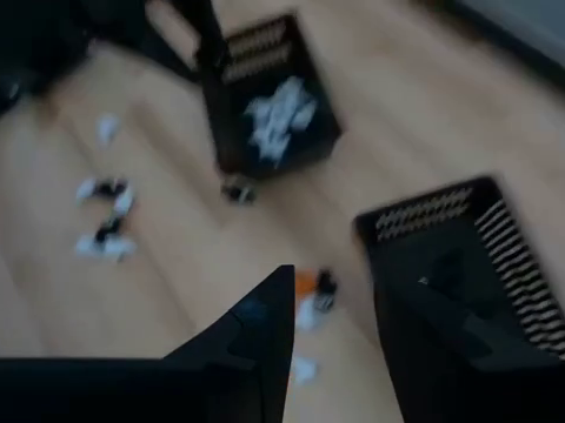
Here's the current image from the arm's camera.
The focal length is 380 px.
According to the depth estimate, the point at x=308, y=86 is 15.6 inches from the camera.
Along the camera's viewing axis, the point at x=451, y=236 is 12.7 inches out.
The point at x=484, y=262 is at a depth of 12.2 inches.
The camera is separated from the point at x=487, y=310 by 11.7 inches.
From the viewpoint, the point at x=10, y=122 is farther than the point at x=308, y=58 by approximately 5.1 inches.
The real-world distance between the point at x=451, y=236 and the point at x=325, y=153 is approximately 5.3 inches.
